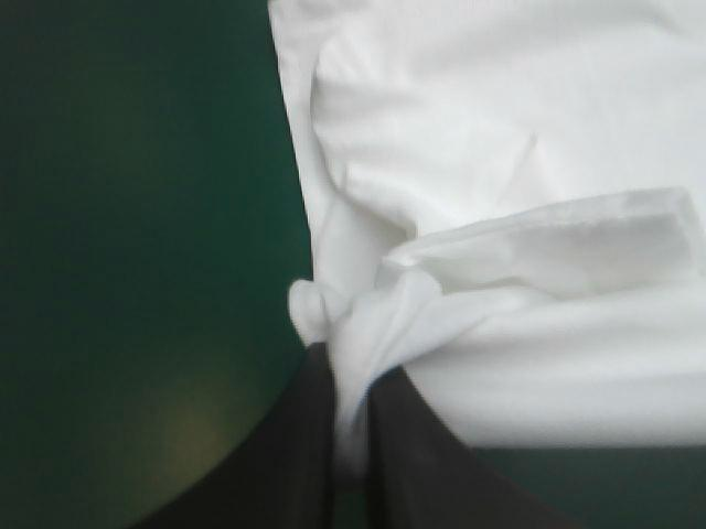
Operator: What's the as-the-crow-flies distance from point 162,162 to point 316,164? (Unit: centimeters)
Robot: Straight line: 7.6 centimeters.
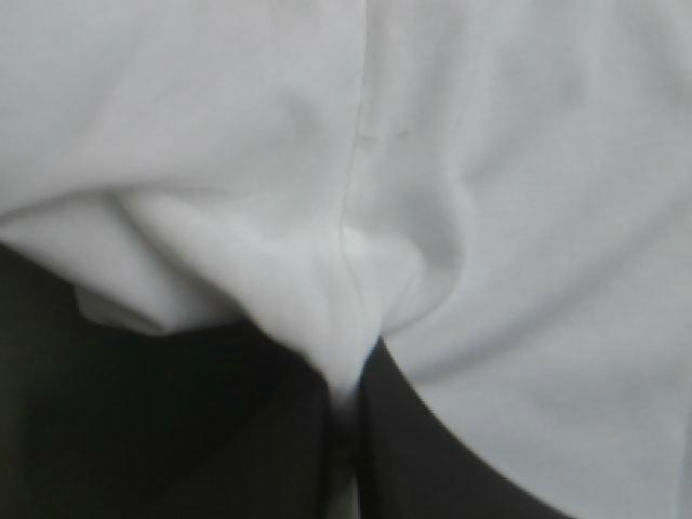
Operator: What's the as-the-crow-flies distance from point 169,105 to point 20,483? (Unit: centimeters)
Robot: Straight line: 8.3 centimeters.
